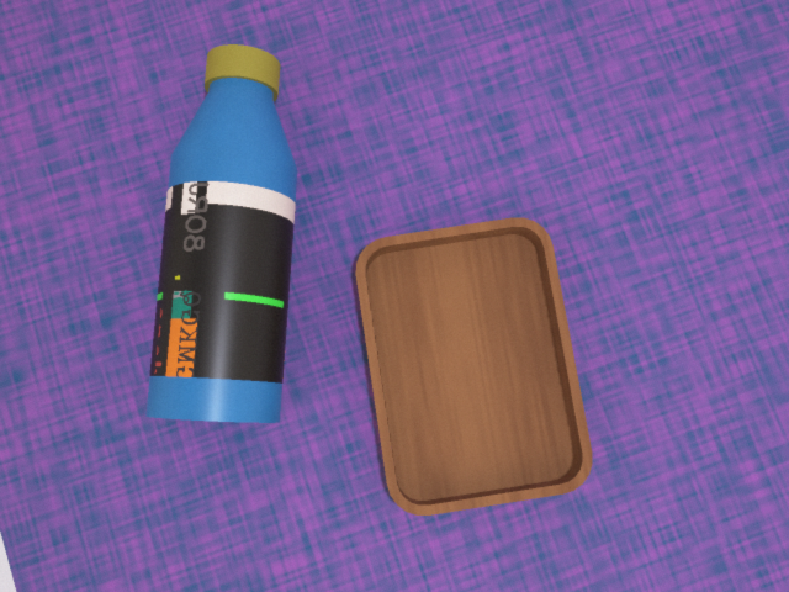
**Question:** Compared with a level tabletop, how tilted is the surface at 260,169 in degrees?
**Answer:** 36

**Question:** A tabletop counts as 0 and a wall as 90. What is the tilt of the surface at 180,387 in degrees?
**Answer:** 17

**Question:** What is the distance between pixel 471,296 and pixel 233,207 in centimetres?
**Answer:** 10.7

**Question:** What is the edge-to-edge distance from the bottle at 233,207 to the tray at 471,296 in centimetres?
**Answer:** 2.6

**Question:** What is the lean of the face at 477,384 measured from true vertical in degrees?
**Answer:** 90

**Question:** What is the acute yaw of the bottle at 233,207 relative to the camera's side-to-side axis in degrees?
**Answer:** 87

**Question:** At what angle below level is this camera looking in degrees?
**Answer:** 82

